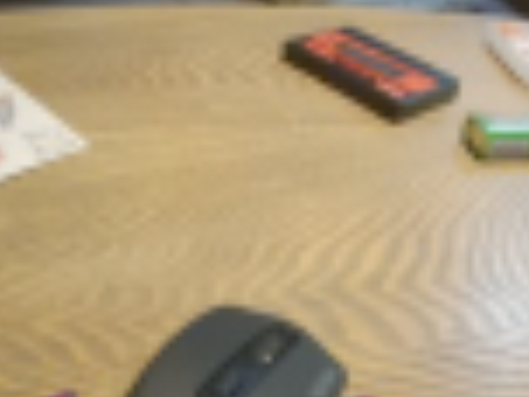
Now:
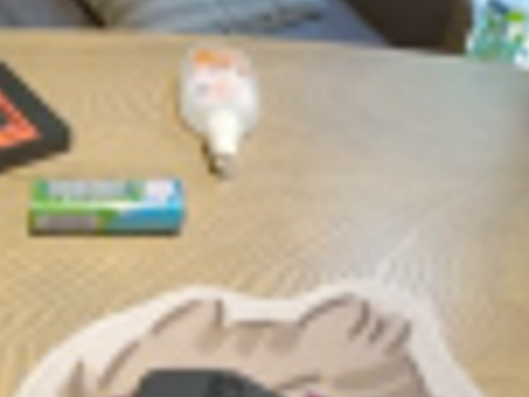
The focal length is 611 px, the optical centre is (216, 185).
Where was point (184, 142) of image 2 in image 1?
[527, 96]
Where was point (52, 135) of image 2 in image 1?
[445, 84]
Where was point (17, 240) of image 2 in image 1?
[470, 166]
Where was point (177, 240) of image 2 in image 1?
out of view
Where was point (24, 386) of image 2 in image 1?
out of view
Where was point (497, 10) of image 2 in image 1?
out of view
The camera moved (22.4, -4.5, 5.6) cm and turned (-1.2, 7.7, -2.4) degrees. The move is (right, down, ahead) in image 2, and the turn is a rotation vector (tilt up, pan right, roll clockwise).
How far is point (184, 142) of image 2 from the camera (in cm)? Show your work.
Match in image 1: (527, 96)
Lens distortion: too large to triangulate
Depth by eye ≈ 43.5 cm
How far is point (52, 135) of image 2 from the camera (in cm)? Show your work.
Match in image 1: (445, 84)
Lens distortion: too large to triangulate
Depth by eye ≈ 38.7 cm
